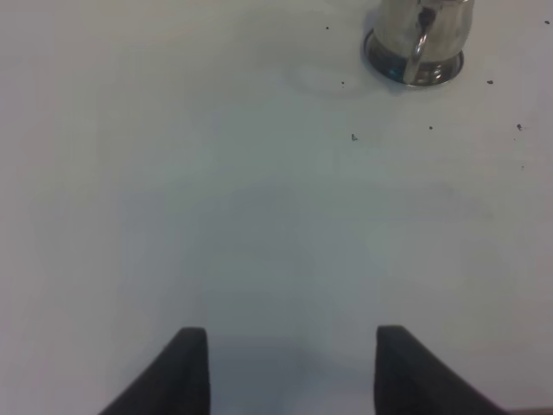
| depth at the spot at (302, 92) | 48 cm |
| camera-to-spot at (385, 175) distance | 43 cm |
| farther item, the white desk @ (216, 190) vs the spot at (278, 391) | the white desk @ (216, 190) |
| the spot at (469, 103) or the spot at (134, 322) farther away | the spot at (469, 103) |
